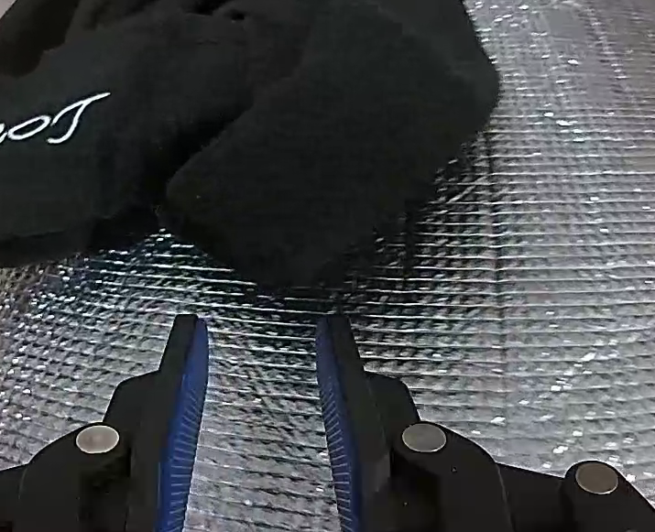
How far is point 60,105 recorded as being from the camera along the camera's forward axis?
176 millimetres

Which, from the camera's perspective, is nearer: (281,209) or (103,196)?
(281,209)

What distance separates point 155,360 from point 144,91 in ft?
0.297

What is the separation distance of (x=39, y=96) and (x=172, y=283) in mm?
84

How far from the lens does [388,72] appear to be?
0.492 feet

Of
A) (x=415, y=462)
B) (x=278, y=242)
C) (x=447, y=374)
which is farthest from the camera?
(x=447, y=374)

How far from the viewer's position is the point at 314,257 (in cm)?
13.8

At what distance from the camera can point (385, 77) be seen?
15.0cm

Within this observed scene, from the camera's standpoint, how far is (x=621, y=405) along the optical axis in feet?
0.483

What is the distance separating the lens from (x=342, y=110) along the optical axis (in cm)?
14.8

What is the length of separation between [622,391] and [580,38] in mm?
193

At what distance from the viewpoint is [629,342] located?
0.519 feet

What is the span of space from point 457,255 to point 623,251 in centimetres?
6.0

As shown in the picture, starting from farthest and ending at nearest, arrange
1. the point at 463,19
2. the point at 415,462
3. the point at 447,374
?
the point at 463,19
the point at 447,374
the point at 415,462

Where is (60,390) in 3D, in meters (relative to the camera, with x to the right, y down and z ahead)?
(-0.085, 0.043, 0.168)

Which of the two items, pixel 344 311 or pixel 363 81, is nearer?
pixel 363 81

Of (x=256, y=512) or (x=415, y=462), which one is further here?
(x=256, y=512)

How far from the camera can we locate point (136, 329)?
182mm

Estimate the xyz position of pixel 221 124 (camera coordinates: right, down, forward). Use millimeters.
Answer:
(-35, -47, 183)

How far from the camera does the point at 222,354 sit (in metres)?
0.173

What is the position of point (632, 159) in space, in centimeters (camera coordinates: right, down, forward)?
(12.4, -3.8, 20.3)

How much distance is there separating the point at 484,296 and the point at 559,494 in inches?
4.15

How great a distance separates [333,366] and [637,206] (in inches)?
5.83
